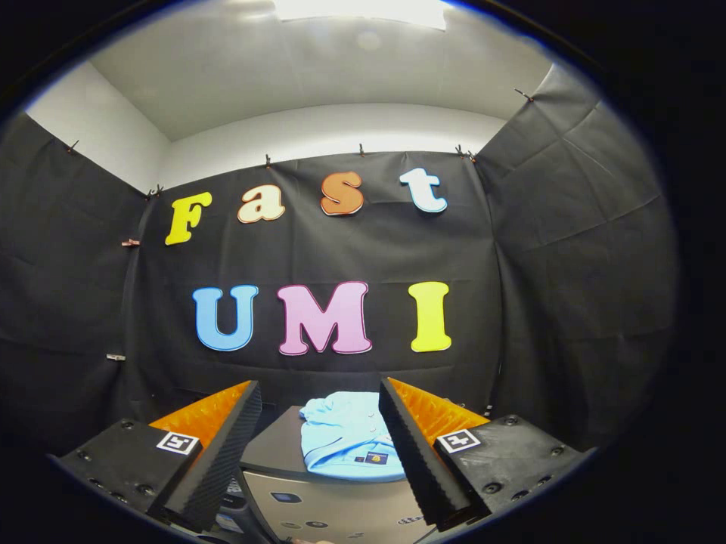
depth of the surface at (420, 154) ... 119.0cm
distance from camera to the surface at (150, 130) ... 134.4cm
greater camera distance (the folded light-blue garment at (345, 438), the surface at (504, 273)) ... the surface at (504, 273)
